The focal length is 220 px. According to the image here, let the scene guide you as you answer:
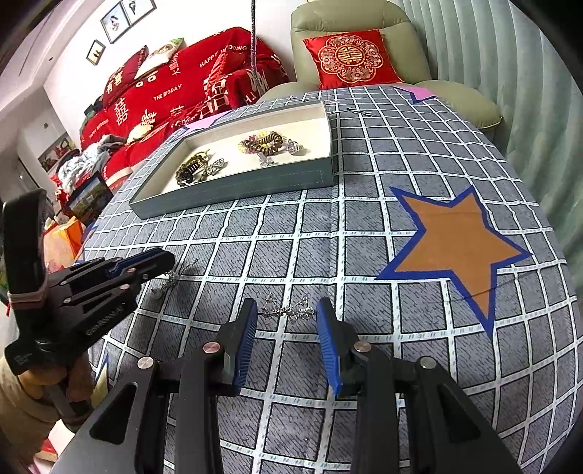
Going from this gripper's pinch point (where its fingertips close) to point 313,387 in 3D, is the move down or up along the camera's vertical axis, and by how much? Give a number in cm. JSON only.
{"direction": "down", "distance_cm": 4.7}

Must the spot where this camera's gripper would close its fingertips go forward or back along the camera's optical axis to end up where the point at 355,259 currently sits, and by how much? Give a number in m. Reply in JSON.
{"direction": "forward", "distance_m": 0.034}

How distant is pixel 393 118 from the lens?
29.6 centimetres

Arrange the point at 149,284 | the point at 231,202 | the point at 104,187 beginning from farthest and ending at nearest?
the point at 104,187 → the point at 231,202 → the point at 149,284

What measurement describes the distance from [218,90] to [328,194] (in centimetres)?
94.4

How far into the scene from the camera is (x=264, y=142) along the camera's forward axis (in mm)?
297

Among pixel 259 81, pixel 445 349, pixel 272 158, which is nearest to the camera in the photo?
pixel 445 349

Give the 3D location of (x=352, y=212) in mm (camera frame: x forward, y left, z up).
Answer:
(190, -59, 33)

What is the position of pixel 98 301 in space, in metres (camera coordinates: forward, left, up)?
(0.108, 0.125, -0.035)

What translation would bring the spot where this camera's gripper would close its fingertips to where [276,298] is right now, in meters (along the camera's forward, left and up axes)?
(0.033, 0.008, 0.000)

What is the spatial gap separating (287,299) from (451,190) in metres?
0.195

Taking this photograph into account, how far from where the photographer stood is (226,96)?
817 mm

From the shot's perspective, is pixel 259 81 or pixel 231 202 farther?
pixel 259 81

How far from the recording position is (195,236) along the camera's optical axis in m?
0.229

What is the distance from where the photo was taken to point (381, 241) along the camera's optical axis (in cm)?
16.7

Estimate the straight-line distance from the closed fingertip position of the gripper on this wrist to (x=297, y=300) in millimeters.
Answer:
28

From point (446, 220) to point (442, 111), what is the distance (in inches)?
12.49

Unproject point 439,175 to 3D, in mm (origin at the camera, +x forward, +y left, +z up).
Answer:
(195, -169, 81)

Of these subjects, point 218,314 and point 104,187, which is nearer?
point 218,314

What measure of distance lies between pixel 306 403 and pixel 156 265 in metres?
0.155

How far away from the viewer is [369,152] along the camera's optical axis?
9.63 inches

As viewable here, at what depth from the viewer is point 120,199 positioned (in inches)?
15.17

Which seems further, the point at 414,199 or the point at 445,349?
the point at 414,199

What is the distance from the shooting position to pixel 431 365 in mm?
60

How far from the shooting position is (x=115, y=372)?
14.9cm

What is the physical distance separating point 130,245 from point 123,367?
0.571ft

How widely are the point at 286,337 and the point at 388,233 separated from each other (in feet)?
0.370
